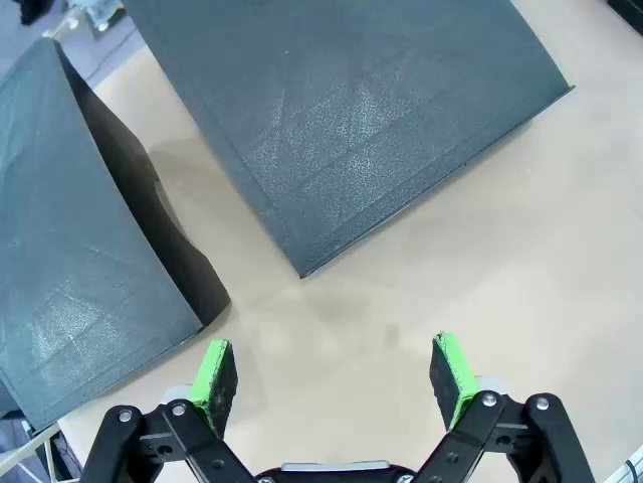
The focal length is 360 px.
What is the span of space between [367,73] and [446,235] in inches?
4.79

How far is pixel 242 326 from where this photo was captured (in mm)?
257

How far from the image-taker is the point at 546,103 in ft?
0.603

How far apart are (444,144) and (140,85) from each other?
0.283 metres

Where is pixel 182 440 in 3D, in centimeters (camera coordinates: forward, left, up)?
(8.1, 3.6, -5.2)

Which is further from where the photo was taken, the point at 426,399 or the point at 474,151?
the point at 426,399

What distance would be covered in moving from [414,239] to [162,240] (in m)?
0.166

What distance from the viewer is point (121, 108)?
0.300m

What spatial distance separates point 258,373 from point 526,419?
201mm

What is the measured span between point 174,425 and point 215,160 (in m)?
0.226

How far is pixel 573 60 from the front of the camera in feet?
0.787

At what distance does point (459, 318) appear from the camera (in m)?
0.235

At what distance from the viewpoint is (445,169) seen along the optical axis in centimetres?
19.0

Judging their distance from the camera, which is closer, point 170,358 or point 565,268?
point 565,268

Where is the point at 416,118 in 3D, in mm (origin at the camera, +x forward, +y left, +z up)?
(188, -53, 69)

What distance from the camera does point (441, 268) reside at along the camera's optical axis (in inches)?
9.47

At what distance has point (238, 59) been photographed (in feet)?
0.604

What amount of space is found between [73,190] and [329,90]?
0.546 ft

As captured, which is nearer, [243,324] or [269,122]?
[269,122]

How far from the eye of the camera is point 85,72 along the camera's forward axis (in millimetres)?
1494

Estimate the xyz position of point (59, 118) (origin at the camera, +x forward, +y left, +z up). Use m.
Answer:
(0.185, 0.171, 0.082)
